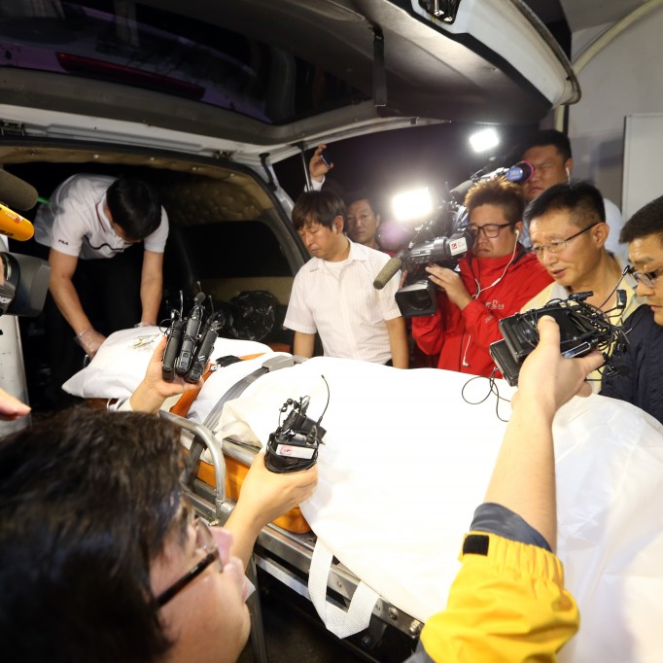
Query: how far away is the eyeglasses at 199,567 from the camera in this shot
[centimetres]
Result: 49.3
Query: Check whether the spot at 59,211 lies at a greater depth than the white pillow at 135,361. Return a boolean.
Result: true
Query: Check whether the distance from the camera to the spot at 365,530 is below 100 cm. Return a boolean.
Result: true
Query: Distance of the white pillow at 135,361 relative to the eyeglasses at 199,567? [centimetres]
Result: 94.4
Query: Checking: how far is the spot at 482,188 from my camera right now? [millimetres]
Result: 1521
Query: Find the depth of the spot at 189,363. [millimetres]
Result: 1049
